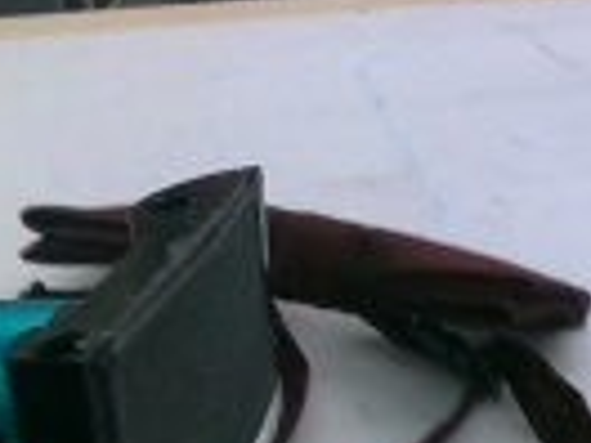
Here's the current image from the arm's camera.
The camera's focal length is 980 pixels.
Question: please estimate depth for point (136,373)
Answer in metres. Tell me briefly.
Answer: Relative to the camera, point (136,373) sits at a depth of 0.074 m.

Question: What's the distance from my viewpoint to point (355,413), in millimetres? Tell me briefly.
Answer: Point (355,413) has a depth from the camera of 208 mm.

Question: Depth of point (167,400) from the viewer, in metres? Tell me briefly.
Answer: From the lens, point (167,400) is about 0.079 m away.

